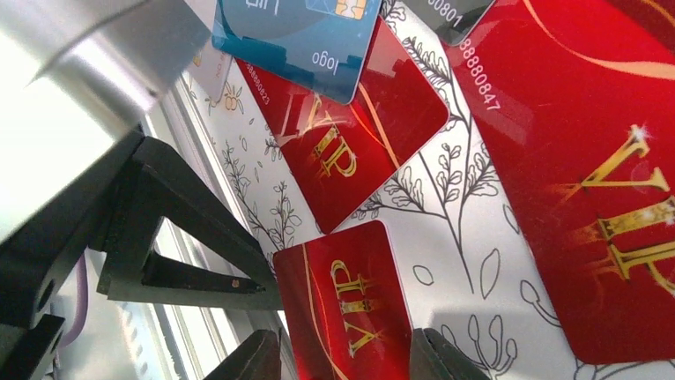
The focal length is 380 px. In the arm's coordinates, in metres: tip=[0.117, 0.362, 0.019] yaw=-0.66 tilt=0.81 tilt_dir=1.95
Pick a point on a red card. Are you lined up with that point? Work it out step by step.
Red card: pixel (337, 275)
Going straight down, the gripper lands at: (380, 335)
Gap right in the picture ≈ -0.017 m
Gap up in the picture ≈ 0.014 m
Picture right, in the arm's axes = (cos(yaw), sin(yaw)) = (cos(-0.66), sin(-0.66)) = (0.790, -0.613)
Picture up, in the arm's axes = (-sin(yaw), cos(yaw)) = (0.613, 0.790)
Move = gap right × picture right + gap up × picture up = -0.017 × (0.790, -0.613) + 0.014 × (0.613, 0.790) = (-0.005, 0.021) m
Target = tip + move = (0.117, 0.362) + (-0.005, 0.021) = (0.112, 0.383) m
Distance to move = √((-0.005)² + 0.021²) = 0.022 m
Lined up (within 0.02 m)? 0.022 ≥ 0.02, so no
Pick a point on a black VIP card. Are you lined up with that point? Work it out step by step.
Black VIP card: pixel (456, 18)
Going straight down, the gripper lands at: (380, 335)
Gap right in the picture ≈ 0.022 m
Gap up in the picture ≈ 0.078 m
Picture right, in the arm's axes = (cos(yaw), sin(yaw)) = (cos(-0.66), sin(-0.66)) = (0.790, -0.613)
Picture up, in the arm's axes = (-sin(yaw), cos(yaw)) = (0.613, 0.790)
Move = gap right × picture right + gap up × picture up = 0.022 × (0.790, -0.613) + 0.078 × (0.613, 0.790) = (0.065, 0.048) m
Target = tip + move = (0.117, 0.362) + (0.065, 0.048) = (0.182, 0.410) m
Distance to move = √(0.065² + 0.048²) = 0.081 m
Lined up (within 0.02 m)? 0.081 ≥ 0.02, so no
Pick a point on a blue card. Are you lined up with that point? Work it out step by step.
Blue card: pixel (300, 39)
Going straight down, the gripper lands at: (380, 335)
Gap right in the picture ≈ -0.030 m
Gap up in the picture ≈ 0.087 m
Picture right, in the arm's axes = (cos(yaw), sin(yaw)) = (cos(-0.66), sin(-0.66)) = (0.790, -0.613)
Picture up, in the arm's axes = (-sin(yaw), cos(yaw)) = (0.613, 0.790)
Move = gap right × picture right + gap up × picture up = -0.030 × (0.790, -0.613) + 0.087 × (0.613, 0.790) = (0.030, 0.087) m
Target = tip + move = (0.117, 0.362) + (0.030, 0.087) = (0.147, 0.449) m
Distance to move = √(0.030² + 0.087²) = 0.092 m
Lined up (within 0.02 m)? 0.092 ≥ 0.02, so no
